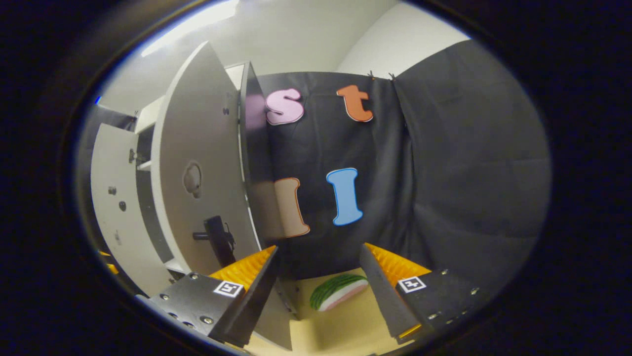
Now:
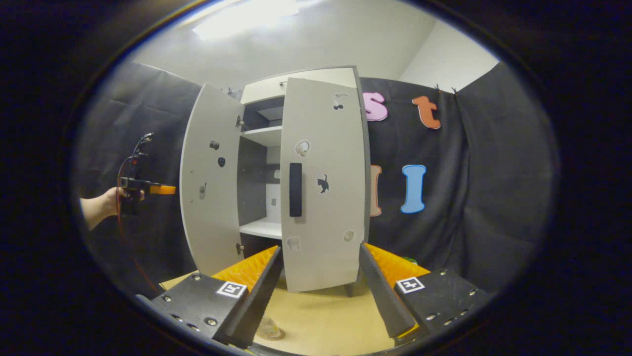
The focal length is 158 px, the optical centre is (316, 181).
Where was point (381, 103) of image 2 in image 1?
[297, 100]
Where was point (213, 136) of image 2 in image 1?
[110, 180]
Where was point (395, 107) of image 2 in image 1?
[315, 102]
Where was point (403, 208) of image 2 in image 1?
[336, 221]
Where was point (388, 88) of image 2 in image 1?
[308, 81]
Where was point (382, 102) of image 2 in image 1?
[297, 98]
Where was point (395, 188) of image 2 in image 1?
[321, 200]
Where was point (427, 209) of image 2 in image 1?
[366, 216]
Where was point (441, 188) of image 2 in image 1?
[381, 190]
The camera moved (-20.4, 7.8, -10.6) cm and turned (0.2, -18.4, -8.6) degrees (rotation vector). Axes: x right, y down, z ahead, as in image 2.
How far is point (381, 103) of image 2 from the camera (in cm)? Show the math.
In image 1: (297, 100)
Lens distortion: too large to triangulate
Depth ≈ 81.0 cm
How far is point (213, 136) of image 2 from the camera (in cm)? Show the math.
In image 1: (110, 180)
Lens distortion: too large to triangulate
Depth ≈ 42.4 cm
